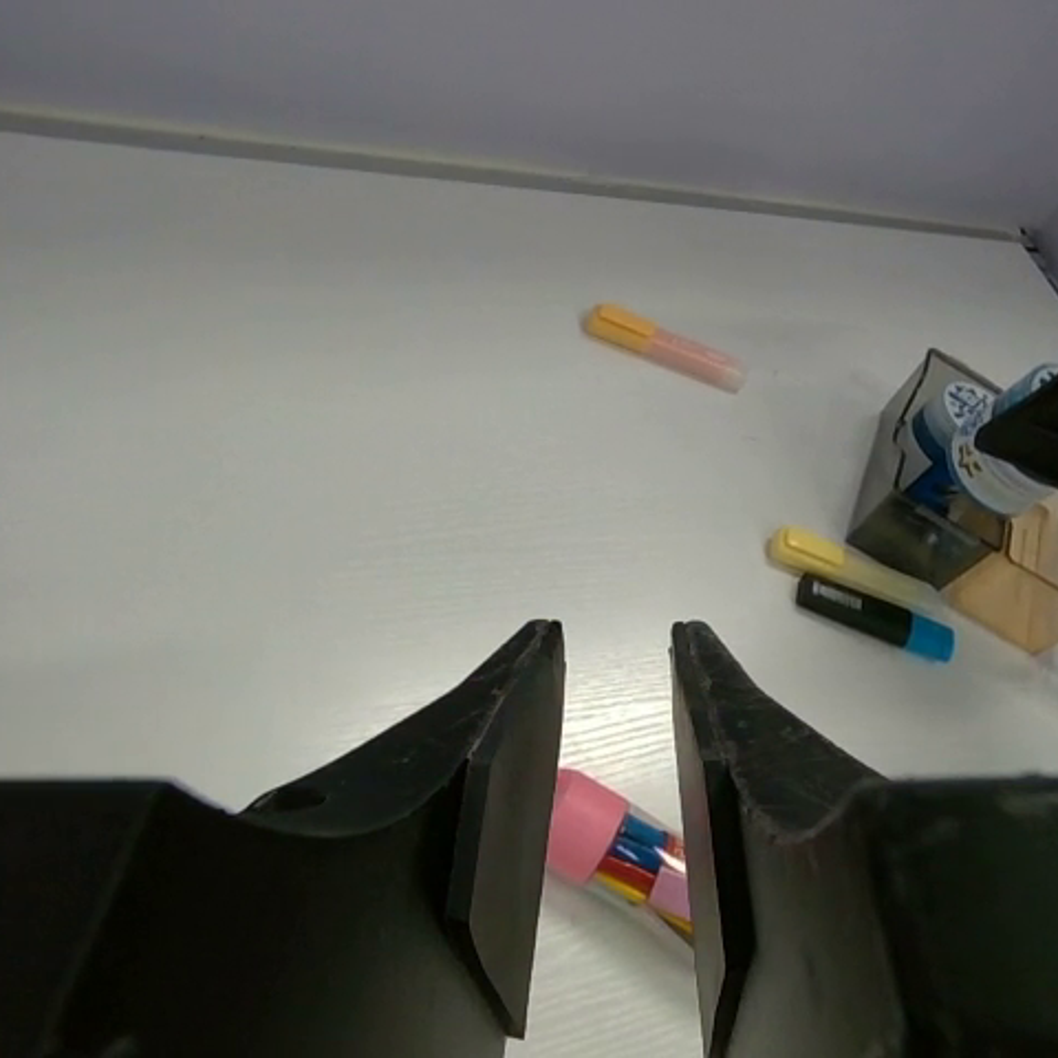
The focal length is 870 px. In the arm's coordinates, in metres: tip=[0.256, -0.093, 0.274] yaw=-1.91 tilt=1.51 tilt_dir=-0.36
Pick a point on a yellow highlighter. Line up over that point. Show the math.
Yellow highlighter: pixel (796, 549)
Where the gripper would land: (407, 934)
Gap right in the image ≈ 0.200 m
Gap up in the image ≈ 0.230 m
Image right, in the arm's axes = (cos(yaw), sin(yaw)) = (cos(-1.91), sin(-1.91)) = (-0.333, -0.943)
Image up, in the arm's axes = (-sin(yaw), cos(yaw)) = (0.943, -0.333)
Move = gap right × image right + gap up × image up = 0.200 × (-0.333, -0.943) + 0.230 × (0.943, -0.333) = (0.150, -0.265) m
Target = tip + move = (0.256, -0.093) + (0.150, -0.265) = (0.406, -0.358) m
Distance to move = √(0.150² + (-0.265)²) = 0.305 m
Already lined up (within 0.02 m)? 0.305 ≥ 0.02, so no
